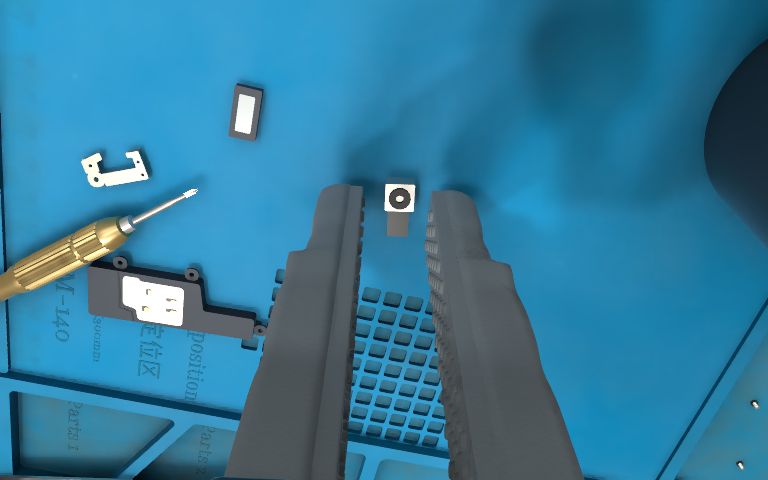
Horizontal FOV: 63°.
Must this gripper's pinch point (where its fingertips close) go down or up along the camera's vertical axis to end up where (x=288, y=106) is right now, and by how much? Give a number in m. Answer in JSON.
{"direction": "up", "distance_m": 0.029}

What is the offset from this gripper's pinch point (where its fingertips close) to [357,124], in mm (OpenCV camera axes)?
(-10, -25, 1)

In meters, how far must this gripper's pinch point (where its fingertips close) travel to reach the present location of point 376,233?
0.018

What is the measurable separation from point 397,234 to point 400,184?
0.018m

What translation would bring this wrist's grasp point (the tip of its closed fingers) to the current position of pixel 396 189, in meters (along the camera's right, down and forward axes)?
(0.000, -0.007, 0.004)

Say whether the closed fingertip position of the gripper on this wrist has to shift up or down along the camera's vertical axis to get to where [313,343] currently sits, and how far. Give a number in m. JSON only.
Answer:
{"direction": "down", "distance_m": 0.023}

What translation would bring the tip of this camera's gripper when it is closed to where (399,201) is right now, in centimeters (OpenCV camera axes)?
(0.1, -0.4, 0.6)

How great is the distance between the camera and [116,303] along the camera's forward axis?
0.629 feet

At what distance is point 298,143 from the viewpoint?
0.564ft

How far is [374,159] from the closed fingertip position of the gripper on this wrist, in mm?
18

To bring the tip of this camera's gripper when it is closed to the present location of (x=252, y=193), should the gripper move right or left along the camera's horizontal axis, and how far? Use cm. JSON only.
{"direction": "left", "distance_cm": 4.0}

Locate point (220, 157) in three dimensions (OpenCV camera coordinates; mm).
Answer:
(-45, -23, 174)

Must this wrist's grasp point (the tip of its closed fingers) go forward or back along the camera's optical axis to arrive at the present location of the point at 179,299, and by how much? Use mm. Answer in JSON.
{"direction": "forward", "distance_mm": 22}

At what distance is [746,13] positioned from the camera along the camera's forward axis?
0.155 meters

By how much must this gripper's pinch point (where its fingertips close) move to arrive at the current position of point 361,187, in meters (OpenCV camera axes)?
(-0.009, -0.007, -0.006)

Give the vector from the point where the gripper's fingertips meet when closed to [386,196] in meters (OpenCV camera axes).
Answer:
(-0.002, -0.006, 0.005)

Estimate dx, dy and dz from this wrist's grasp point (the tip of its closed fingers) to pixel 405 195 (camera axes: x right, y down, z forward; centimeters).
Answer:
(0.3, -0.6, 0.4)

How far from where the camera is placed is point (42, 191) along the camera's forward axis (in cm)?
17.9
